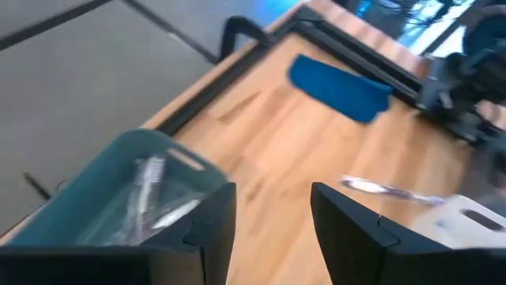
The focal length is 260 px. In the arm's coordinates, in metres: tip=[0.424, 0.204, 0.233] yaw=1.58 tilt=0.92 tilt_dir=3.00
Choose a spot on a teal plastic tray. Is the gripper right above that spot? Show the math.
Teal plastic tray: at (81, 217)
Spot straight below the gripper: (226, 264)
Error right in the image ≈ -0.162 m
Error up in the image ≈ 0.037 m
Image right, in the arm's axes = (cos(yaw), sin(yaw)) = (cos(1.58), sin(1.58)) = (-0.009, 1.000)
Image up, in the arm's axes = (-sin(yaw), cos(yaw)) = (-1.000, -0.009)
Move = error right * image right + error up * image up = -0.162 * (-0.009, 1.000) + 0.037 * (-1.000, -0.009) = (-0.036, -0.162) m
Goal = tip + move = (0.424, 0.204) + (-0.036, -0.162) = (0.388, 0.042) m
Length of the move = sqrt((-0.036)^2 + (-0.162)^2) = 0.166 m
Lined up (within 0.02 m)? 0.166 >= 0.02, so no
